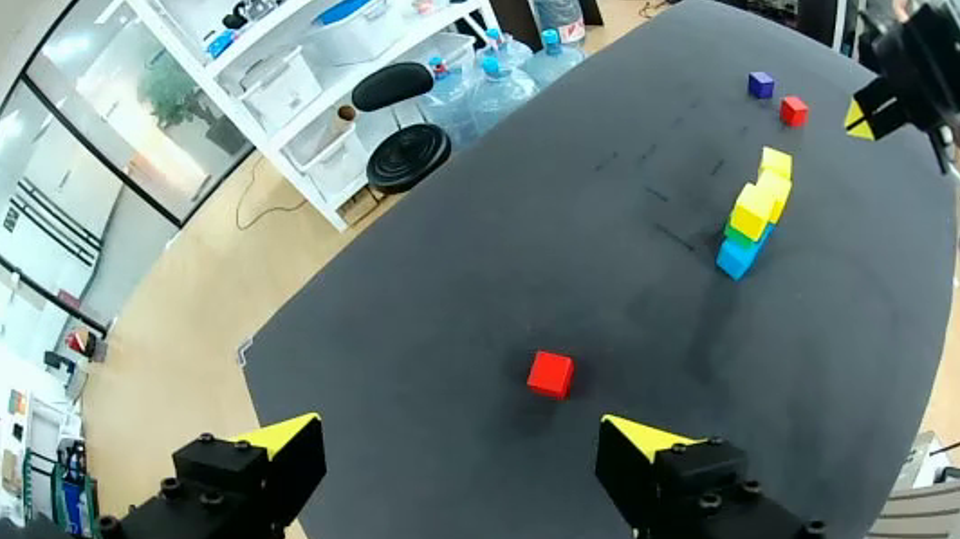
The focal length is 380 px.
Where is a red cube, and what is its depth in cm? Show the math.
Pixel: (549, 375)
Endpoints: (545, 396), (556, 354)
Span in the image = √((556 − 545)² + (396 − 354)²) = 43 px
Actual span ≈ 3.6 cm
Distance = focal length × actual span / span in the image = 380 × 3.6 / 43 = 31.8 cm
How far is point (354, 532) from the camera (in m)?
0.31
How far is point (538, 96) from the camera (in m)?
0.53
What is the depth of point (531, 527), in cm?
26.6
